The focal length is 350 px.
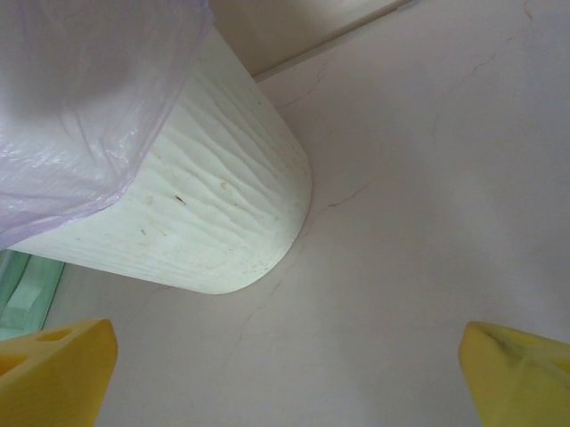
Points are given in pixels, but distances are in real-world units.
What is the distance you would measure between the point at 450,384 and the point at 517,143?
0.645 feet

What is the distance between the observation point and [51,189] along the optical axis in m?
0.161

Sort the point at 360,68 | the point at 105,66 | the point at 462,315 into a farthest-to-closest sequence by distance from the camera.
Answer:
the point at 360,68 > the point at 462,315 > the point at 105,66

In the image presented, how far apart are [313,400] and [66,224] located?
228 mm

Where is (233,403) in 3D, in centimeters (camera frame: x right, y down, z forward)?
(-4.6, 17.6, 32.3)

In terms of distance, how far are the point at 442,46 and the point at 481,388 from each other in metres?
0.374

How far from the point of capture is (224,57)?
0.252m

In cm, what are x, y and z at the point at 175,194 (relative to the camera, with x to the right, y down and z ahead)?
(-6.8, -1.2, 22.0)

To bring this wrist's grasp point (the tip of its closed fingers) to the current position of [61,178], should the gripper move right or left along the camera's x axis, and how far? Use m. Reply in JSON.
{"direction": "left", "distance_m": 0.104}

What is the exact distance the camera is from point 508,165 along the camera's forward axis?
28.0 cm

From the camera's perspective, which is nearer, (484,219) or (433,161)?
(484,219)

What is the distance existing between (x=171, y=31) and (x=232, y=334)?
27.9 cm

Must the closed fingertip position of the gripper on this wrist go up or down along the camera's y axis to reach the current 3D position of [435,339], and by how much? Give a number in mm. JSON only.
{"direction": "down", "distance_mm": 60}

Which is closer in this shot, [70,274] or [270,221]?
[270,221]

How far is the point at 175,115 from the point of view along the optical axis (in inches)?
7.87

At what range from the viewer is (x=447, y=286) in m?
0.268

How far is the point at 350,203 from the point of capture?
345 mm

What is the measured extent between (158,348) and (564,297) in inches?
15.14

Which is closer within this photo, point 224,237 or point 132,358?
point 224,237

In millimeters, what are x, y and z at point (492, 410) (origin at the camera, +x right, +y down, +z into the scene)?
(49, 46, 81)

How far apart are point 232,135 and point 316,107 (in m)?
0.210

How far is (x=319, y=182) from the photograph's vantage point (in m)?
0.375

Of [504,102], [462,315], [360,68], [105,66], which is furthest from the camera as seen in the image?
[360,68]

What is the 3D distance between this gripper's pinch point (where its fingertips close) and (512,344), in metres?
0.052

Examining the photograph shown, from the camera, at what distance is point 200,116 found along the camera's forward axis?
8.49 inches

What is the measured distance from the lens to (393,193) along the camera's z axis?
325 mm

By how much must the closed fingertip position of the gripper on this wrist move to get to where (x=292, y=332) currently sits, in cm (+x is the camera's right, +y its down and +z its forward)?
(0.7, 7.6, 22.7)
